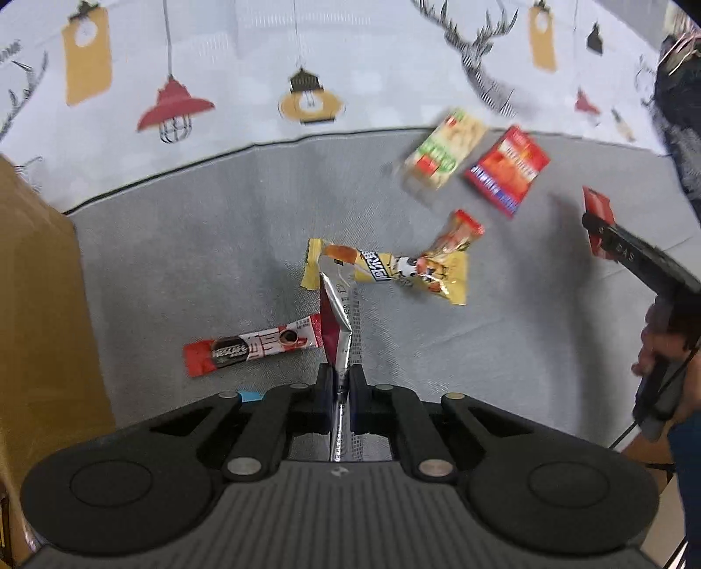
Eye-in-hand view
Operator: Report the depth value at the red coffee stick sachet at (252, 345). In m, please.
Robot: 0.219 m
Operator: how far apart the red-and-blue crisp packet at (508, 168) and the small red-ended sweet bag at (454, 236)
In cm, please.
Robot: 11.8 cm
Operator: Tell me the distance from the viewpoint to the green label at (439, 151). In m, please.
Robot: 0.266 m
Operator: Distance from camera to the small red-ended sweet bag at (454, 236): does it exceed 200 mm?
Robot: Yes
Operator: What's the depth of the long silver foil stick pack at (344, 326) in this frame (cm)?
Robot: 14.4 cm
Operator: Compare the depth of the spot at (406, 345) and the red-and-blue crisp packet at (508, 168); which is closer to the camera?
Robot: The spot at (406, 345)
